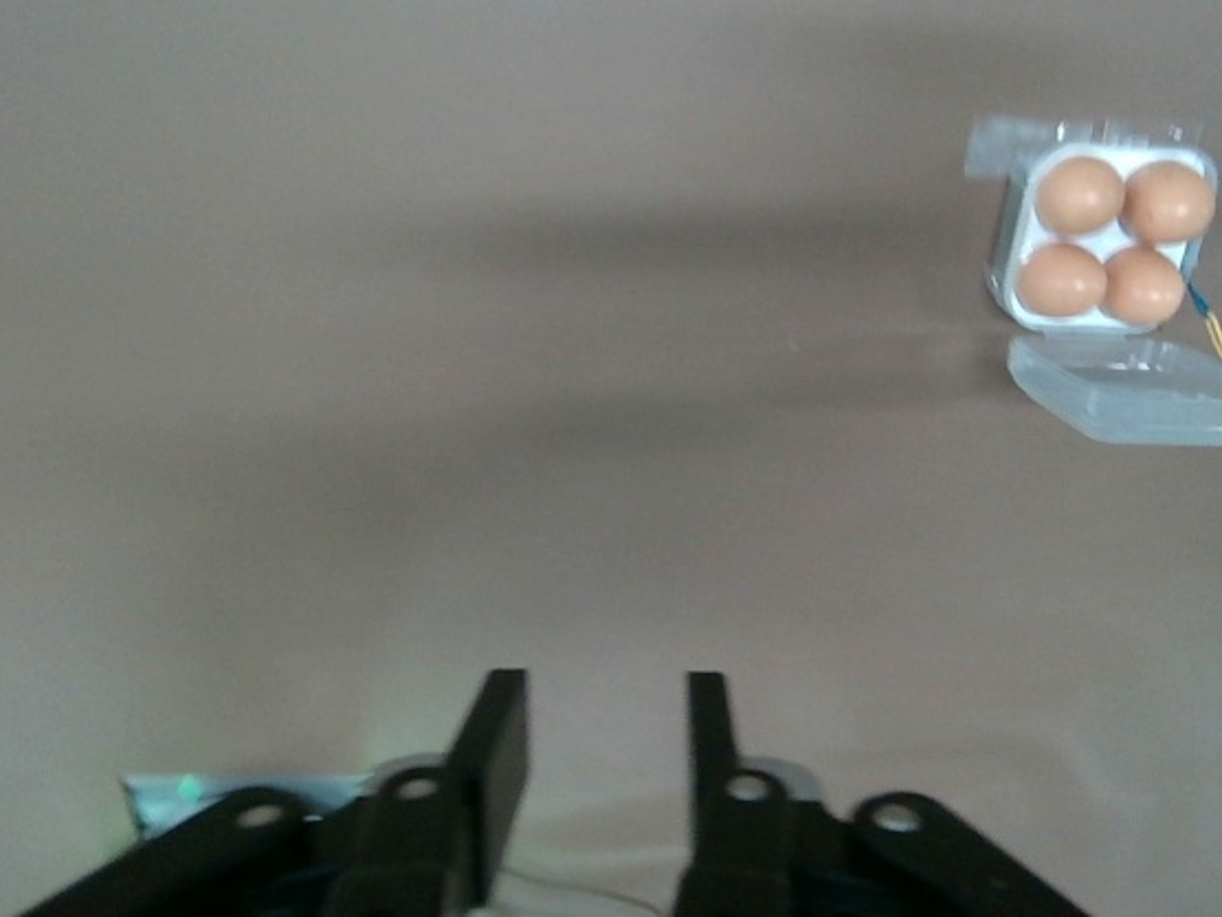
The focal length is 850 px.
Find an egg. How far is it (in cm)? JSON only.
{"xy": [1060, 280], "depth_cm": 44.7}
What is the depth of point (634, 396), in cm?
50.5
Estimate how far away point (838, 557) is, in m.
0.562
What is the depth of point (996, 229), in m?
0.479
